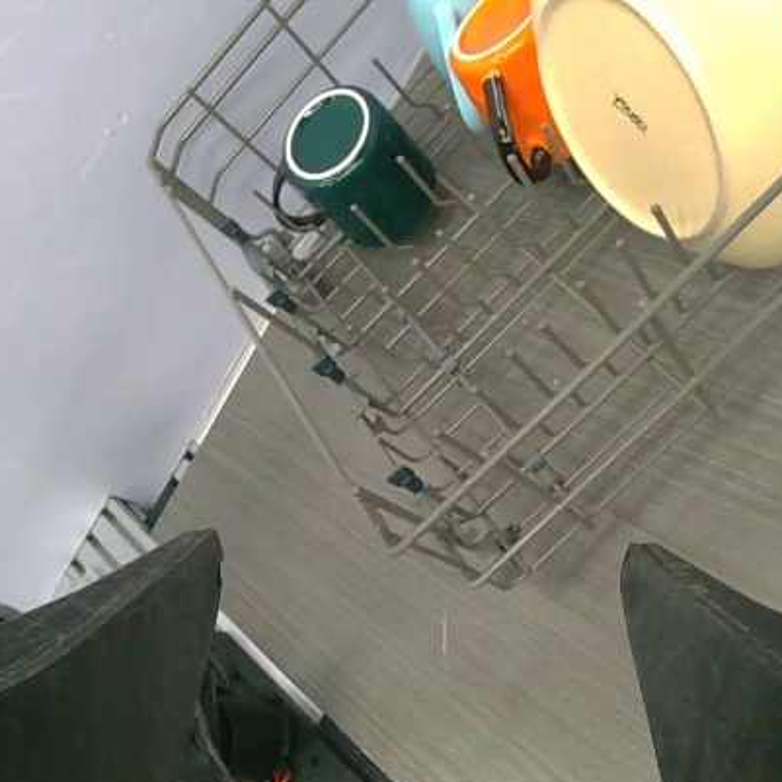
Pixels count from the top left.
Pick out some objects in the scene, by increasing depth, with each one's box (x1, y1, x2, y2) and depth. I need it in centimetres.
1. orange mug: [449, 0, 566, 181]; 44.7 cm
2. dark green mug: [271, 86, 437, 248]; 51.1 cm

